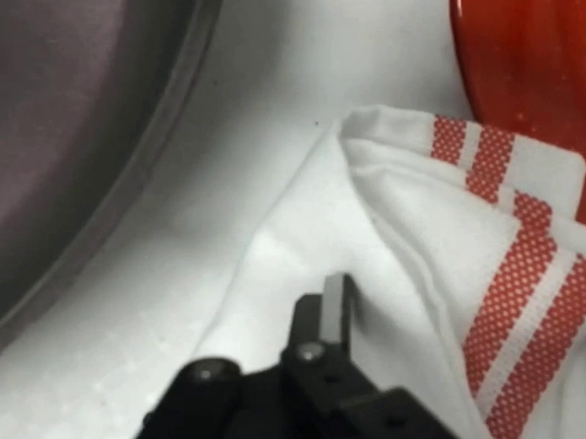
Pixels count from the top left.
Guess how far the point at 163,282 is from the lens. 19.9 cm
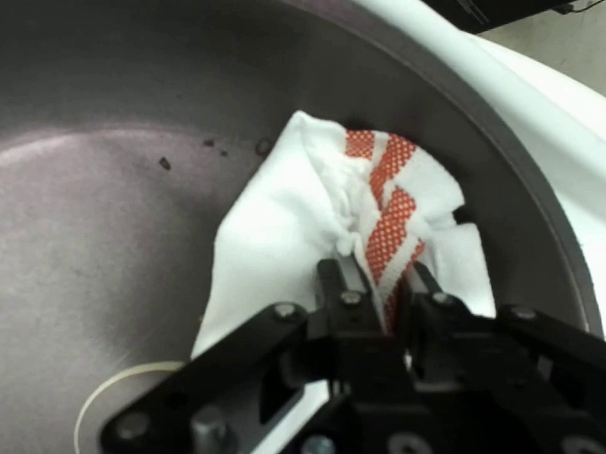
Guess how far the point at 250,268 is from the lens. 15.9 cm
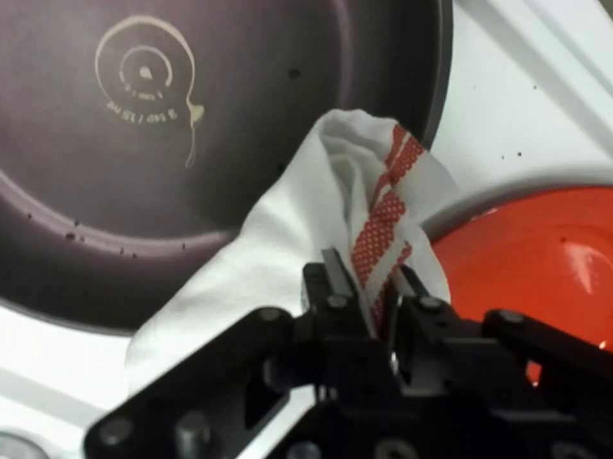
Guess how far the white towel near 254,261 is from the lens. 16.9 cm
